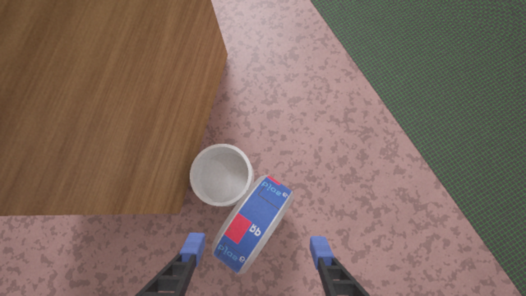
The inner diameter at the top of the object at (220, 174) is 6 centimetres.
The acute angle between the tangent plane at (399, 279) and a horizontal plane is 0 degrees.
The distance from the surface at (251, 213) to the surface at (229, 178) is 10 centimetres.
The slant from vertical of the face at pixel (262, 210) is 72 degrees.
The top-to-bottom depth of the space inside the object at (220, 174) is 3 centimetres.
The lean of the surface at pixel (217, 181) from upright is 90 degrees.
